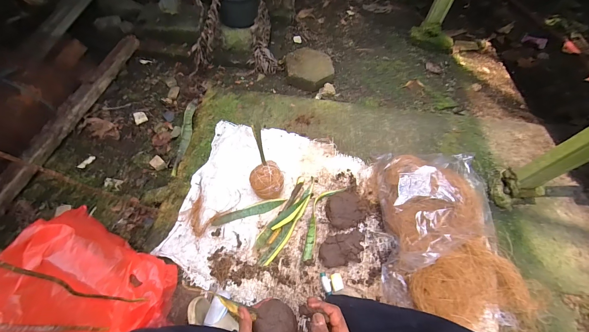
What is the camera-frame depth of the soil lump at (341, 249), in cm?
71.8
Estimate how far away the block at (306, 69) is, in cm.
113.4
